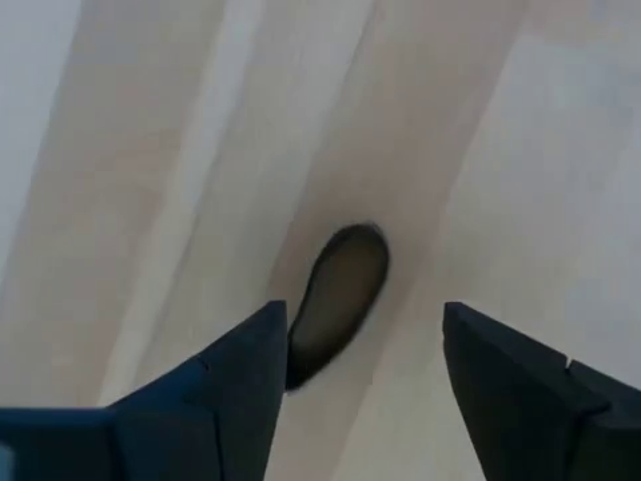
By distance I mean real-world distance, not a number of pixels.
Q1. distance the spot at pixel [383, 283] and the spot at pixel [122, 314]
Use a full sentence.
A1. The straight-line distance between the spot at pixel [383, 283] and the spot at pixel [122, 314] is 9.5 centimeters.

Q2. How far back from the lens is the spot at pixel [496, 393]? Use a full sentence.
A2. Looking through the camera, the spot at pixel [496, 393] is about 7.8 centimeters away.

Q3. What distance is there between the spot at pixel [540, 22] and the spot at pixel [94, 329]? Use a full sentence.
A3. In the real scene, the spot at pixel [540, 22] and the spot at pixel [94, 329] are separated by 18.7 centimeters, point to point.

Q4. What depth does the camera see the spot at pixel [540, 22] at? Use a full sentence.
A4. The spot at pixel [540, 22] sits 14.3 centimeters from the camera.

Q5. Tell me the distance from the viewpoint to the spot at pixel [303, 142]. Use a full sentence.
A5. The z-distance from the camera to the spot at pixel [303, 142] is 14.8 centimeters.

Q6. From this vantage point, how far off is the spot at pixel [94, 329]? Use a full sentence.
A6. From the viewpoint of this photo, the spot at pixel [94, 329] is 15.6 centimeters away.

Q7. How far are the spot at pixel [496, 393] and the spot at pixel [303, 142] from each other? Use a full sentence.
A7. A string stretched from the spot at pixel [496, 393] to the spot at pixel [303, 142] would measure 10.0 centimeters.

